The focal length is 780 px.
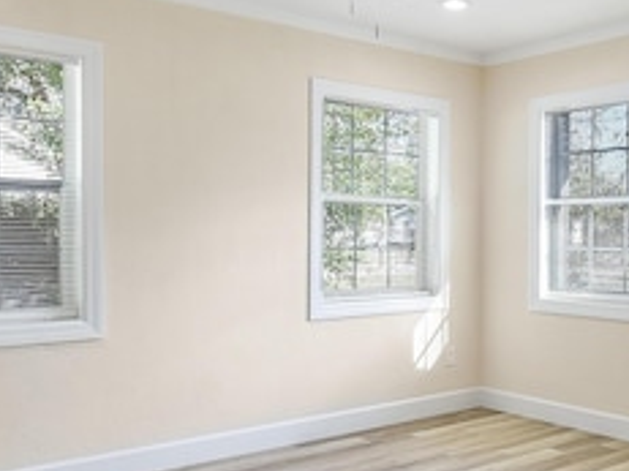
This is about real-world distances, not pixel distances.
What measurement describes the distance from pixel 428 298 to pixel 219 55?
7.01ft

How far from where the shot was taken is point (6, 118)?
4.12 metres

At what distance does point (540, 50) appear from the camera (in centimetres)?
518

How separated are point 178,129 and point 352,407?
6.67ft

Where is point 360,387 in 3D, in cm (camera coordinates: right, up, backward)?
(33, -99, -508)

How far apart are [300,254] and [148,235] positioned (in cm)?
94

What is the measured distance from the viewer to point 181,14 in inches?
175

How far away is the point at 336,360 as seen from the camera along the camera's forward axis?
4974 mm

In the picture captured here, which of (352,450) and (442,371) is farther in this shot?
(442,371)

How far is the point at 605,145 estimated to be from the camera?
484cm

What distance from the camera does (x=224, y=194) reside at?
460 cm

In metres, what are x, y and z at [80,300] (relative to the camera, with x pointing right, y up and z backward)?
(-1.14, -0.33, -4.25)

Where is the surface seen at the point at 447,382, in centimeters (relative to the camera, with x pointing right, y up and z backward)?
(99, -106, -551)

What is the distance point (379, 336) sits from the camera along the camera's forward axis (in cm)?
515

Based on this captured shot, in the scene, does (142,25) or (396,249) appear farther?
(396,249)

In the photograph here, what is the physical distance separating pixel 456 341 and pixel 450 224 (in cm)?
85

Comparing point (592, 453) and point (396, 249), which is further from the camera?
point (396, 249)

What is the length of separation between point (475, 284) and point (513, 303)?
1.15 feet

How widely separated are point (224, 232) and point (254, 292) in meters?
0.40

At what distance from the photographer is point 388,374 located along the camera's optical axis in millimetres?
5192

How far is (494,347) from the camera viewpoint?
18.3ft
